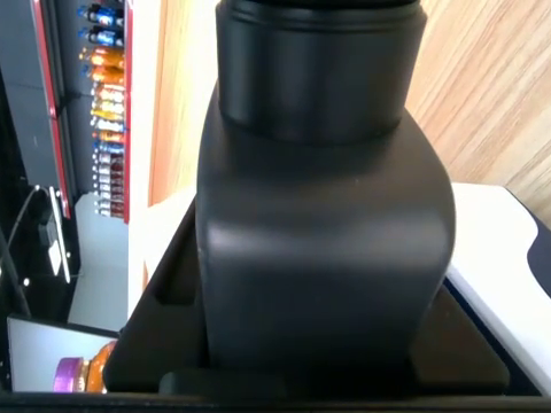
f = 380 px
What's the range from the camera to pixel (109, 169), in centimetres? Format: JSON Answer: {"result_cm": 212.6}
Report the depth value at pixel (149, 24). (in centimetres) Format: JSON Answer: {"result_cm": 31.5}
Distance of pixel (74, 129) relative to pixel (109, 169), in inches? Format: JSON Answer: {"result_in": 11.2}
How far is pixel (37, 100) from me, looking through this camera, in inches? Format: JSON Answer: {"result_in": 75.9}
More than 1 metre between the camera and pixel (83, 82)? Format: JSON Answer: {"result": true}
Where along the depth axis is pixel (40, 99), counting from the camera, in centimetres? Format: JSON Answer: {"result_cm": 193.0}
